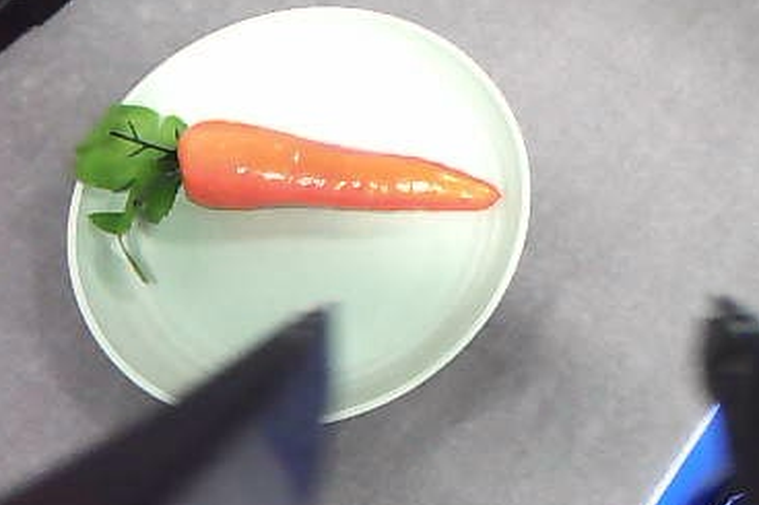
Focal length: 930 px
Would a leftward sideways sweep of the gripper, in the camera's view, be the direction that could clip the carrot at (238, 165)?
Yes.
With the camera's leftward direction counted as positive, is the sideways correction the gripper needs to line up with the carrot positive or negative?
Positive.
